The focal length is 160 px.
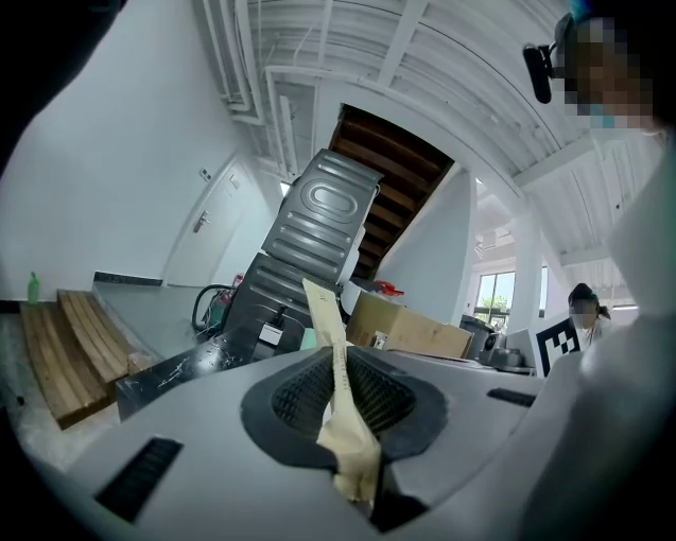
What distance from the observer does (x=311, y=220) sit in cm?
88.2

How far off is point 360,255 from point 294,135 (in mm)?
1956

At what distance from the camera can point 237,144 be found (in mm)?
1652

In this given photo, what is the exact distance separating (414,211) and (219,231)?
285.9 centimetres

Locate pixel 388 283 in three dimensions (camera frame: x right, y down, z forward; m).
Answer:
(0.329, 0.086, 1.003)

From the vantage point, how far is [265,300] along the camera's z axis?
2.613 ft

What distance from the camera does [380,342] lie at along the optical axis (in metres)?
0.56

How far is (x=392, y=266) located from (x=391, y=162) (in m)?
1.34

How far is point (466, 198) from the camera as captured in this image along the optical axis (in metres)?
1.14

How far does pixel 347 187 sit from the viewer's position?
3.092 ft

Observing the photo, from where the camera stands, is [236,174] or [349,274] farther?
[236,174]

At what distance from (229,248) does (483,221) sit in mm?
4699

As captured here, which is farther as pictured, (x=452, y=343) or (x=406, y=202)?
(x=406, y=202)

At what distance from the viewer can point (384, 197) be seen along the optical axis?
1758mm

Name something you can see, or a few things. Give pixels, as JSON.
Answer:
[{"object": "long flat tan pack", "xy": [326, 317]}]

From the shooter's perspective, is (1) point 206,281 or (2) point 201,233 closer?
(2) point 201,233

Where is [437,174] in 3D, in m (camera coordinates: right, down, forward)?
(1.079, -1.043, 1.413)

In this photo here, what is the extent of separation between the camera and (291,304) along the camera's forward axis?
0.81 m
